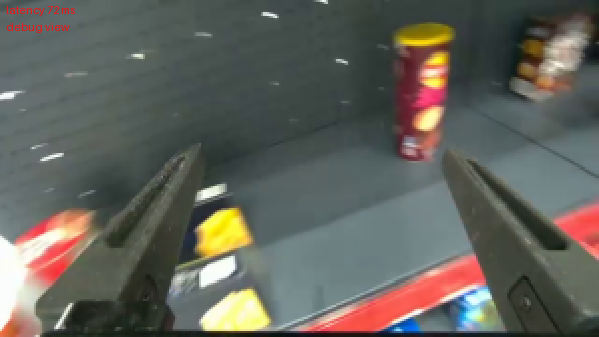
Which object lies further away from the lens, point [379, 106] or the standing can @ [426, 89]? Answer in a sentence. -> It would be point [379, 106].
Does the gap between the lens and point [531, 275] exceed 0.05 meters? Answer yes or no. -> Yes
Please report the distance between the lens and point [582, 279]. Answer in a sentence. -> The depth is 0.067 meters.
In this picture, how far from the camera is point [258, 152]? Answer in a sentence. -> It's roughly 0.561 meters from the lens.
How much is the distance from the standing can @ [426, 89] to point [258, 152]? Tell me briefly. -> Roughly 0.298 meters in a straight line.
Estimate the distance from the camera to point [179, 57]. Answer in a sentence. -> Its depth is about 0.415 meters.
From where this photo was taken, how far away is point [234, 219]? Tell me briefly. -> 0.424 meters, roughly.
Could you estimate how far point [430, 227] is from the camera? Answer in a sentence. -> It's 0.433 meters away.
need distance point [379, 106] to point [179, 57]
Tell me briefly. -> Somewhere around 0.357 meters.
